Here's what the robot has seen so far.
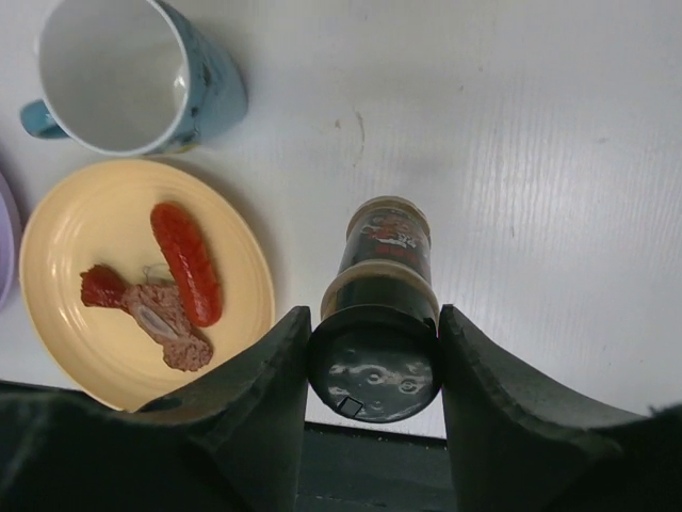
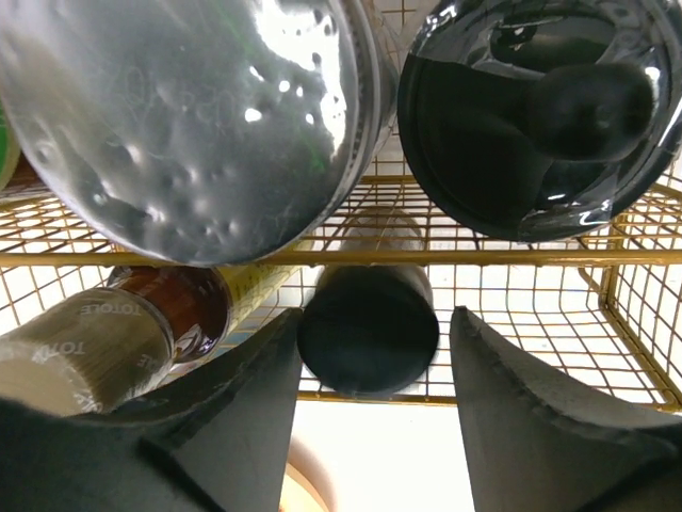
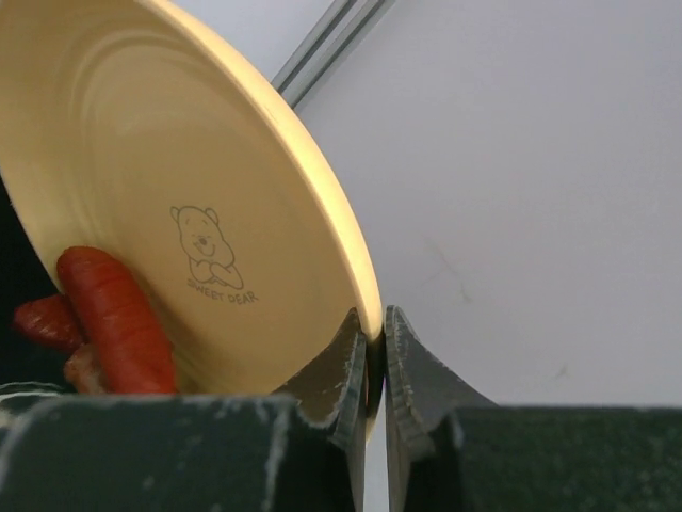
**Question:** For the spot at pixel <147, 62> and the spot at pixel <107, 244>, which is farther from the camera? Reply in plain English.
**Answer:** The spot at pixel <107, 244> is further.

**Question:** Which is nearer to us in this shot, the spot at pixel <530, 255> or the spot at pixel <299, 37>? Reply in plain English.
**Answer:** The closer one is the spot at pixel <530, 255>.

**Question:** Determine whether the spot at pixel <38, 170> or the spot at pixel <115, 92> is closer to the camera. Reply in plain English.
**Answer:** The spot at pixel <115, 92>, I think.

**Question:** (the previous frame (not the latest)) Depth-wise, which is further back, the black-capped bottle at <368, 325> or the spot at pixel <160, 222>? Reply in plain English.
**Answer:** I think the black-capped bottle at <368, 325>.

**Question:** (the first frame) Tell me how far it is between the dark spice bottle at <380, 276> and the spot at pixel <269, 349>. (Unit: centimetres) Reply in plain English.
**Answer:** Around 4.9 centimeters, point to point.

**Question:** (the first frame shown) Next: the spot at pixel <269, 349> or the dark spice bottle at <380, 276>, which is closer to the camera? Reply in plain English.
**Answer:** The spot at pixel <269, 349> is nearer.

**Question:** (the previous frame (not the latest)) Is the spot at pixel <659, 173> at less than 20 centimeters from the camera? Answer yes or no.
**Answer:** yes

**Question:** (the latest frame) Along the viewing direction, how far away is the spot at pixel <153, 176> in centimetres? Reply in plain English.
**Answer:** It's about 18.8 centimeters away.

